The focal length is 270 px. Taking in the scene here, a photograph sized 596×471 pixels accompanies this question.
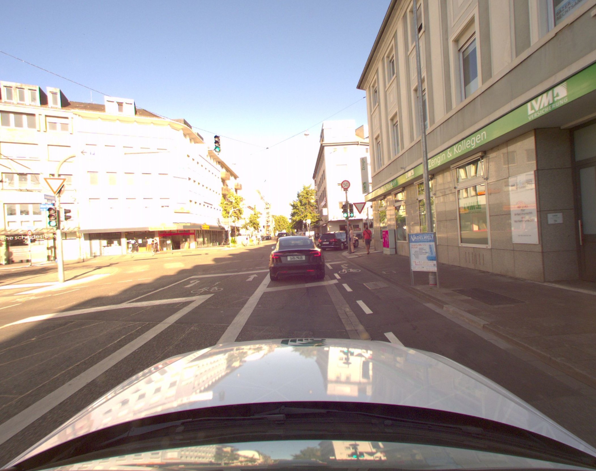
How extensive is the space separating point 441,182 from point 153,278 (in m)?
11.7

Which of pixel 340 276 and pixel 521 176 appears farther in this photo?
pixel 340 276

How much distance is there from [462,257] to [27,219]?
130ft

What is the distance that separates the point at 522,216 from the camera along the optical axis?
6199mm

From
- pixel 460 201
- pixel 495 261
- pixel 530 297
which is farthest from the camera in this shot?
pixel 460 201

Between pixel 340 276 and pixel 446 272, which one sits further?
pixel 340 276

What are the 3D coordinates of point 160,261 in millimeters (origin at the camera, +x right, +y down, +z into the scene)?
(-9847, 1870, 19736)

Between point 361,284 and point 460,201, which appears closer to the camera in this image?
point 361,284

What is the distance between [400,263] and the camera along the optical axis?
10.7 metres

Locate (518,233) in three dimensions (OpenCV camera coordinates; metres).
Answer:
(5.13, -0.04, 6.37)

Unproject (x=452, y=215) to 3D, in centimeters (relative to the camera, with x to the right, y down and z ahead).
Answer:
(510, -66, 904)

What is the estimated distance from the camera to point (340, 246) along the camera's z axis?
68.2 feet

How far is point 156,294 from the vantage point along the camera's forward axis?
7703 millimetres

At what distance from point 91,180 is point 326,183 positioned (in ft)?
109

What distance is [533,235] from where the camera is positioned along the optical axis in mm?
5967

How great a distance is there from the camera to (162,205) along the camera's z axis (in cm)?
3430

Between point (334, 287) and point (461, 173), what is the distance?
5571mm

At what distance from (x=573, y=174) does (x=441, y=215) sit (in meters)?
4.11

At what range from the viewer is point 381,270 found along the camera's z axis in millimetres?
9229

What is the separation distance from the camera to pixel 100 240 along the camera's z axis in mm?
31638

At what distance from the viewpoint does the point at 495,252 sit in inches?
282

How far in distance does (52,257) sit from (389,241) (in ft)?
115

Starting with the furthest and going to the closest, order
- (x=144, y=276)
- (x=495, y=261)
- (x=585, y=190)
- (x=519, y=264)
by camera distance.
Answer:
(x=144, y=276) > (x=495, y=261) > (x=519, y=264) > (x=585, y=190)
